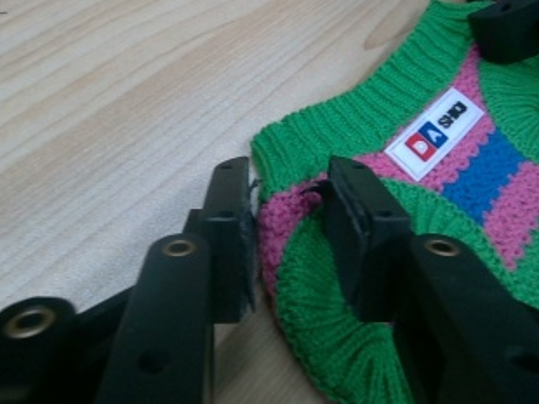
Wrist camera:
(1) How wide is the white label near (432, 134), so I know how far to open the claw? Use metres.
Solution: 0.013 m.
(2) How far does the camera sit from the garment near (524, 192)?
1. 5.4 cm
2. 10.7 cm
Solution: 2.
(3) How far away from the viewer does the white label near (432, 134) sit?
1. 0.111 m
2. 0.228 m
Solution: 1.
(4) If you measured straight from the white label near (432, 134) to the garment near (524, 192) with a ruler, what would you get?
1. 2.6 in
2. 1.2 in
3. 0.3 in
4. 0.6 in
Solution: 2.
